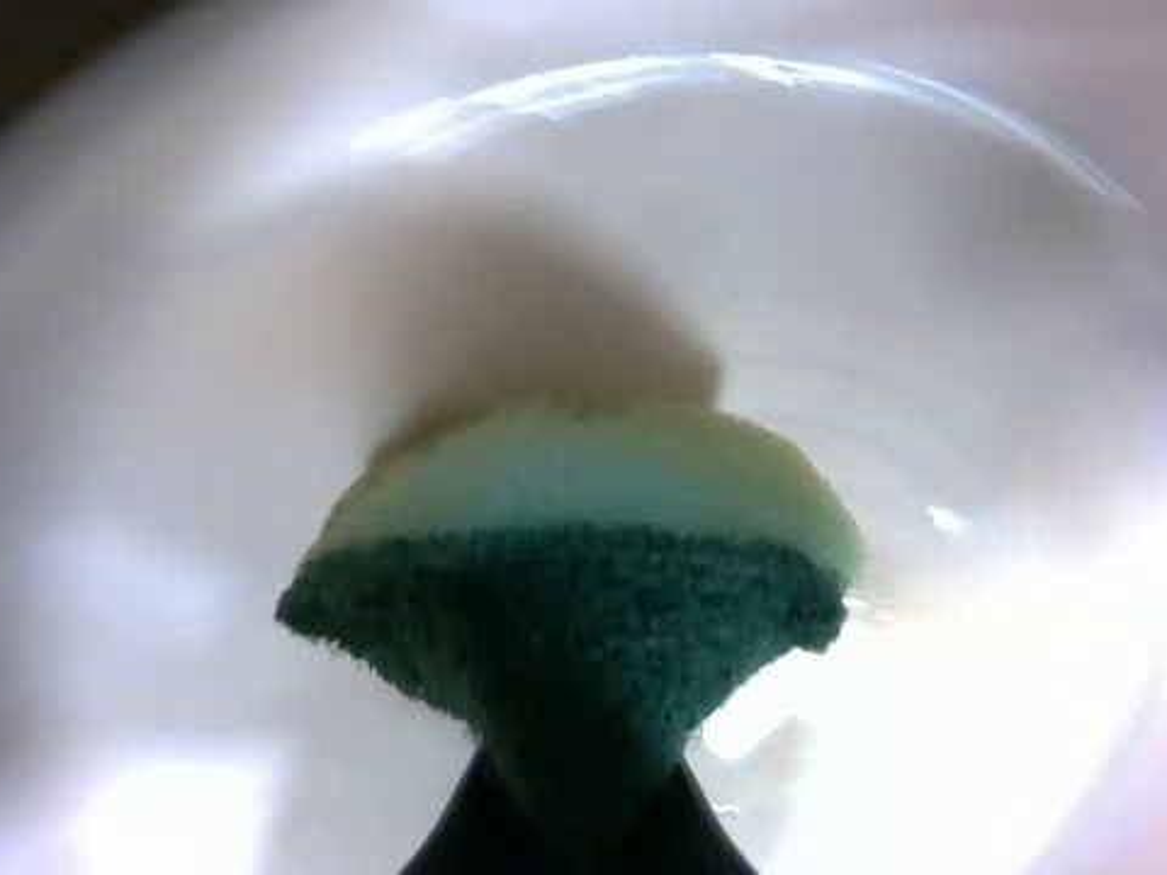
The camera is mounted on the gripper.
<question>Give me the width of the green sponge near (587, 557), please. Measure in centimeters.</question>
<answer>Around 3.9 centimeters, I'd say.</answer>
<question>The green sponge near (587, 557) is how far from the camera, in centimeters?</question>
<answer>6.9 centimeters.</answer>
